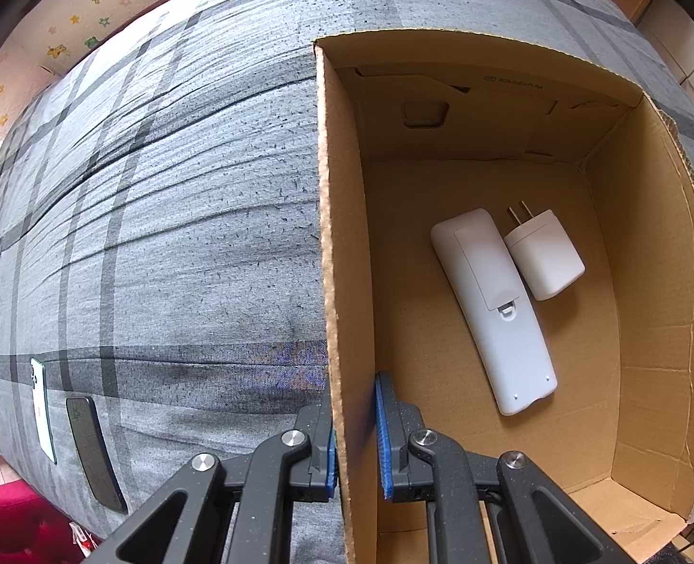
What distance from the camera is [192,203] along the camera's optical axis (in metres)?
0.23

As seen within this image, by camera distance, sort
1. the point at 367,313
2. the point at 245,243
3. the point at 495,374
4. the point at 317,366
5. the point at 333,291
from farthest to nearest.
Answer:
the point at 245,243, the point at 317,366, the point at 495,374, the point at 367,313, the point at 333,291

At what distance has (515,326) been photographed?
0.513 feet

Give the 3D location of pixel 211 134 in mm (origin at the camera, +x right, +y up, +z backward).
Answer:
(-137, 152, -249)

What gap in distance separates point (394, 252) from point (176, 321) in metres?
0.18

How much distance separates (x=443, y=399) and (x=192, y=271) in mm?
217

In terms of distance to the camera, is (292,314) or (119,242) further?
(119,242)

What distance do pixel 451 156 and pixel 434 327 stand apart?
0.417 feet

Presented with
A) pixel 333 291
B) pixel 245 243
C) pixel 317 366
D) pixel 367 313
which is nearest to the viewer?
pixel 333 291

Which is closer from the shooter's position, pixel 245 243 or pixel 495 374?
pixel 495 374

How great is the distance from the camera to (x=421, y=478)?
6.2cm

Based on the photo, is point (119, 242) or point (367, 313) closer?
point (367, 313)

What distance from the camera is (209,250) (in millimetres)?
223

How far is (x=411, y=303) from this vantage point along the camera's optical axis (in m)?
0.18

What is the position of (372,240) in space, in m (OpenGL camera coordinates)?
(0.017, 0.028, -0.196)

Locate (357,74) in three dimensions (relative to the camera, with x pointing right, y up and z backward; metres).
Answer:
(0.005, 0.109, -0.126)

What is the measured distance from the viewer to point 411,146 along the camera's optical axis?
188 mm

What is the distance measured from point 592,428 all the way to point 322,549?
236 millimetres

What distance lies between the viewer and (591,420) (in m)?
0.15

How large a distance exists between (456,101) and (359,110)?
2.31 inches

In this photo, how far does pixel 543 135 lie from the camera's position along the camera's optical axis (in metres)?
0.16

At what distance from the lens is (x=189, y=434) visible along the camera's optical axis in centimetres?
19.6

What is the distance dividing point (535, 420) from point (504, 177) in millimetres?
180
